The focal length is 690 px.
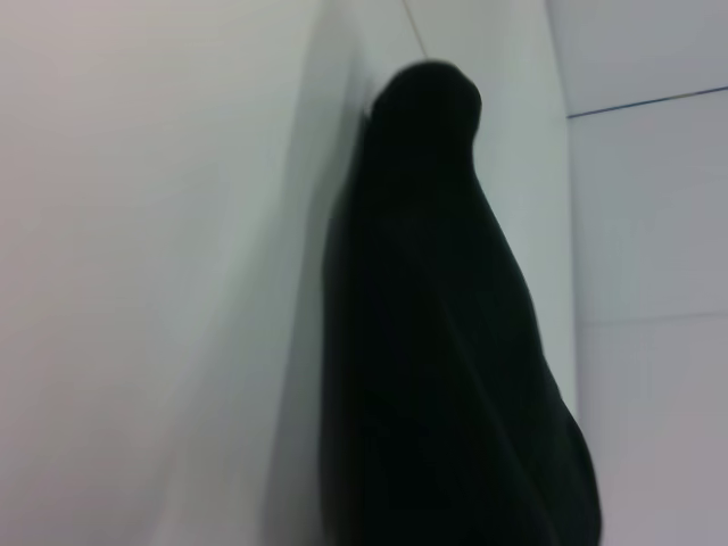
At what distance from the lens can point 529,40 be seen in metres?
0.823

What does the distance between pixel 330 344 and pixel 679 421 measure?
0.785m

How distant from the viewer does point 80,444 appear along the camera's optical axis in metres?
0.134

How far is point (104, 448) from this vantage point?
140 mm

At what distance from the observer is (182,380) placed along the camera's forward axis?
16.5 centimetres

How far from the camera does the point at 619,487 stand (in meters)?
0.879

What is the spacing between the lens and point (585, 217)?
1.070 m

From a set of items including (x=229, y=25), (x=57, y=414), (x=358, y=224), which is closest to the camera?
(x=57, y=414)

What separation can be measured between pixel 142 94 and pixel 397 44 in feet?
0.712

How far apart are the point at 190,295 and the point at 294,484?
0.232ft

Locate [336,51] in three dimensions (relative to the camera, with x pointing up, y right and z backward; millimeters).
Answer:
(90, -8, -277)

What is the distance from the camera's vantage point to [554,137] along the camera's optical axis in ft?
3.128

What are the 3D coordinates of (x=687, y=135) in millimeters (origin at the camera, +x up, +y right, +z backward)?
(214, 500, -1056)

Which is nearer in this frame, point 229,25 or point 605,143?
point 229,25

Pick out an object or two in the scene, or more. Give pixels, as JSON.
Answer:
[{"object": "shirt", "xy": [443, 377]}]

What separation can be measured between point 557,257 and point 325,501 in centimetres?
70.5

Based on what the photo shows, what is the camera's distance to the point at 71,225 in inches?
5.48

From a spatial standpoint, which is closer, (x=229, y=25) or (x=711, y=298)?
(x=229, y=25)
